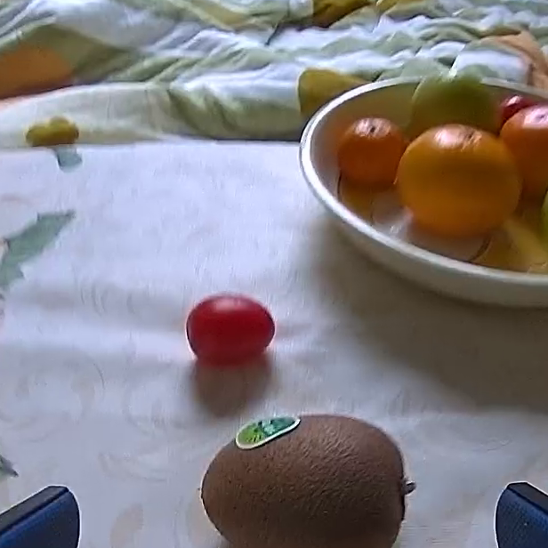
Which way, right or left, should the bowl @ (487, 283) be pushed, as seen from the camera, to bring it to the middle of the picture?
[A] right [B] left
B
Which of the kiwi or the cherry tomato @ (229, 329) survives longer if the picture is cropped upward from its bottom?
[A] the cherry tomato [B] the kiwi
A
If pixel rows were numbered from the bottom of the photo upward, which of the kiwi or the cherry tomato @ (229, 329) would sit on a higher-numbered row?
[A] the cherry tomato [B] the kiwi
A
